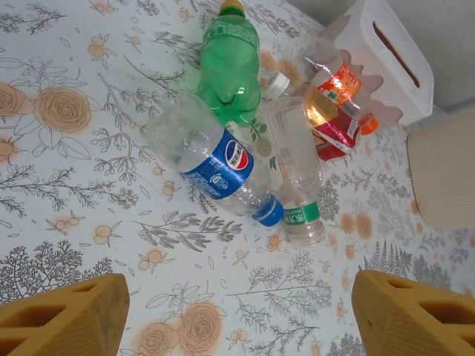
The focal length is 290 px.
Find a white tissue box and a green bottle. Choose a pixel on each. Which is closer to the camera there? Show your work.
White tissue box: pixel (386, 55), depth ≈ 40.2 cm
Green bottle: pixel (228, 70), depth ≈ 26.3 cm
Comparison: 26.3 < 40.2
Closer: green bottle
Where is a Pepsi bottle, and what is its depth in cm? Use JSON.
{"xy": [215, 159], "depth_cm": 24.0}
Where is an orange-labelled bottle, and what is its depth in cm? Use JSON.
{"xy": [342, 81], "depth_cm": 38.4}
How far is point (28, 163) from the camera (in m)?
0.21
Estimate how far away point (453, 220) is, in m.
0.52
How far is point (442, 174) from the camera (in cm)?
50.7
